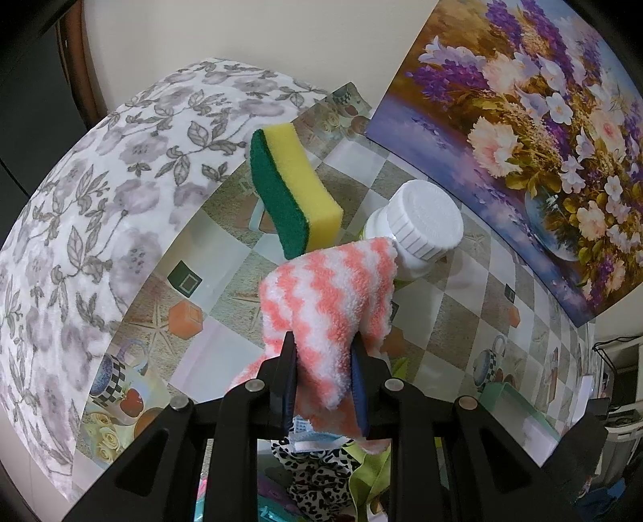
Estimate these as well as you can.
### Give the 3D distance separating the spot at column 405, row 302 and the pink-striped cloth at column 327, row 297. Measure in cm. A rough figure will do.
Approximately 14 centimetres.

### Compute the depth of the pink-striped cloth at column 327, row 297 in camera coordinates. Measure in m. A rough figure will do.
Roughly 0.11 metres.

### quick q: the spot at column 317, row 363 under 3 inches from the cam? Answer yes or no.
No.

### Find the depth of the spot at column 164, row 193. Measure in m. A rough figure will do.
About 0.21 metres from the camera.

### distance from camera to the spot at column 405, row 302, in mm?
Around 230 millimetres.

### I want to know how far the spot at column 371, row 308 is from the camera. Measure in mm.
It's roughly 118 millimetres from the lens.

